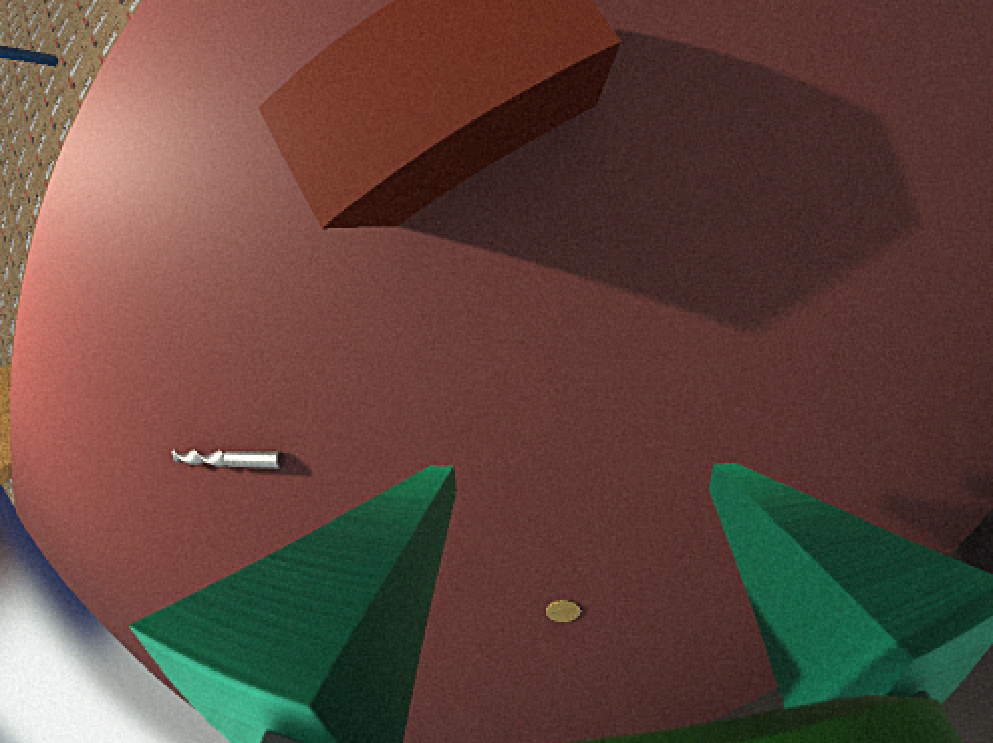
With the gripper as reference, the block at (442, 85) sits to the left.
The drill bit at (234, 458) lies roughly 8.8 inches from the fingertips.
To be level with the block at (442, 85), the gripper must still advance 0.9 inches.
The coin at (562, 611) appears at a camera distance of 9.6 inches.
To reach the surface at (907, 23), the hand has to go right.
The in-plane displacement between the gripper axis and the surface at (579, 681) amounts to 0.6 inches to the right and 10.4 inches down.
